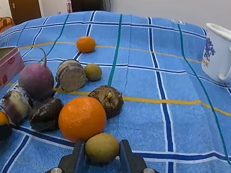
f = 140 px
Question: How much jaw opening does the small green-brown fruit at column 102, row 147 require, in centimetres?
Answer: 2.9 centimetres, roughly.

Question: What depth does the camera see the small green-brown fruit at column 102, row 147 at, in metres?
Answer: Approximately 0.110 metres.

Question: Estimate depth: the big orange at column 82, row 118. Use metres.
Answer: Somewhere near 0.122 metres.

